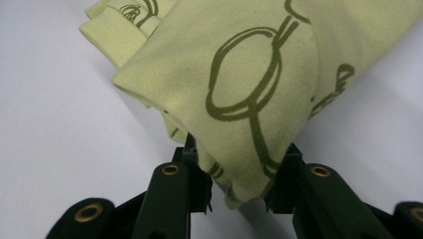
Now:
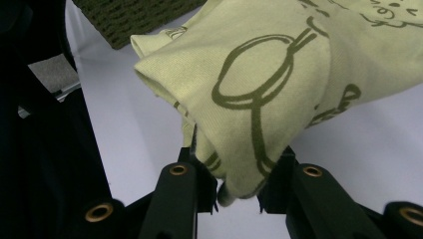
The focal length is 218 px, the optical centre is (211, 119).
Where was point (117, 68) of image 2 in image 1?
out of view
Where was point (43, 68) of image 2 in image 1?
out of view
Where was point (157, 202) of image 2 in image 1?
on the gripper
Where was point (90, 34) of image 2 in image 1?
out of view
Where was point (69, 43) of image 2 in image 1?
out of view
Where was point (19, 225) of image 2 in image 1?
out of view
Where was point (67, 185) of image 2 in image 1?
out of view
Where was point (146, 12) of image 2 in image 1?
out of view
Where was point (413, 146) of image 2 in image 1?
out of view
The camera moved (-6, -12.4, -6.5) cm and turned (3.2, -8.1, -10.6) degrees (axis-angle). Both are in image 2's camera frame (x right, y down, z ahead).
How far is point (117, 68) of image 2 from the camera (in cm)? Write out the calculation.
In image 1: out of view, so can't triangulate
Depth: about 32.5 cm
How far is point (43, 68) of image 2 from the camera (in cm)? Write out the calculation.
In image 1: out of view, so can't triangulate
Depth: about 128.1 cm
